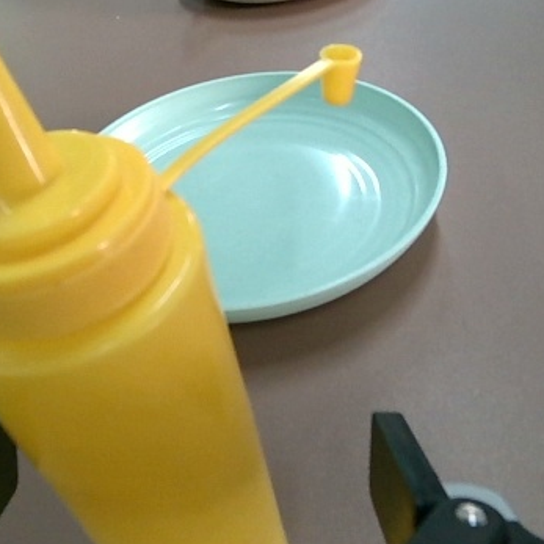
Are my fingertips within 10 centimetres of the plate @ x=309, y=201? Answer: No.
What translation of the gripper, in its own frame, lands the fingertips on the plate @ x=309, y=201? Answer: Right 4.9 centimetres, up 4.3 centimetres, forward 15.4 centimetres.
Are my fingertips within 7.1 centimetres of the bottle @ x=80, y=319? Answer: No.
